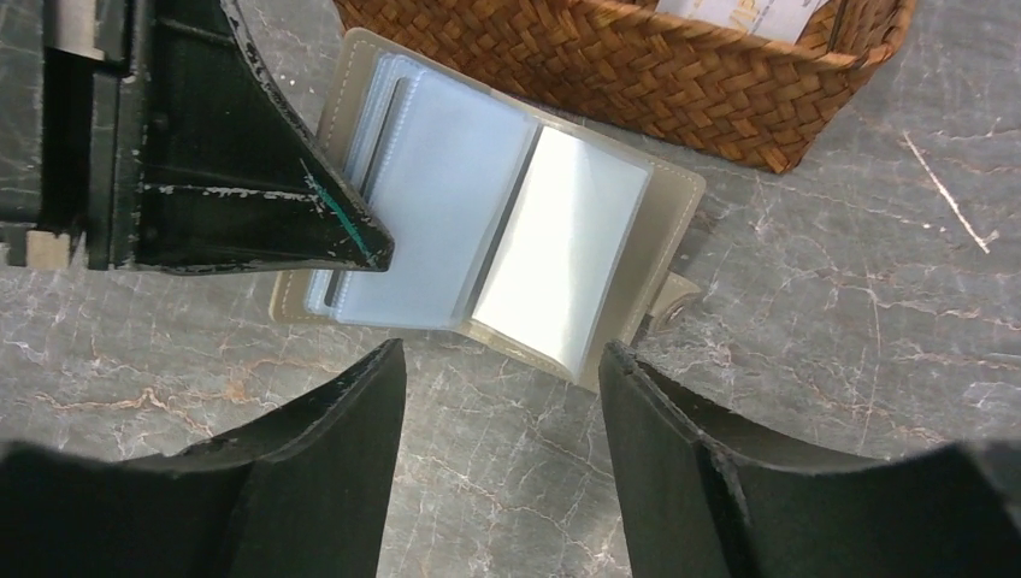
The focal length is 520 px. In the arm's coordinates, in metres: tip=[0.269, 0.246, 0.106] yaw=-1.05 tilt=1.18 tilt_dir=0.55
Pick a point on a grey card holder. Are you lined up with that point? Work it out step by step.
Grey card holder: pixel (533, 213)
Going straight down, the gripper lands at: (521, 385)
Offset right in the image ≈ 0.008 m
Offset up in the image ≈ 0.062 m
Image right, in the arm's axes = (cos(yaw), sin(yaw)) = (cos(-1.05), sin(-1.05)) = (0.498, -0.867)
Image up, in the arm's axes = (-sin(yaw), cos(yaw)) = (0.867, 0.498)
Move = offset right × image right + offset up × image up = 0.008 × (0.498, -0.867) + 0.062 × (0.867, 0.498) = (0.058, 0.024) m
New position = tip + move = (0.269, 0.246) + (0.058, 0.024) = (0.327, 0.270) m
Distance to move = √(0.058² + 0.024²) = 0.063 m
Lined up (within 0.02 m)? 0.063 ≥ 0.02, so no
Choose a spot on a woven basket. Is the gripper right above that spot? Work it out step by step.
Woven basket: pixel (729, 93)
Going straight down, the gripper lands at: (521, 385)
Offset right in the image ≈ 0.091 m
Offset up in the image ≈ 0.115 m
Image right, in the arm's axes = (cos(yaw), sin(yaw)) = (cos(-1.05), sin(-1.05)) = (0.498, -0.867)
Image up, in the arm's axes = (-sin(yaw), cos(yaw)) = (0.867, 0.498)
Move = offset right × image right + offset up × image up = 0.091 × (0.498, -0.867) + 0.115 × (0.867, 0.498) = (0.145, -0.022) m
New position = tip + move = (0.269, 0.246) + (0.145, -0.022) = (0.414, 0.224) m
Distance to move = √(0.145² + (-0.022)²) = 0.147 m
Lined up (within 0.02 m)? 0.147 ≥ 0.02, so no
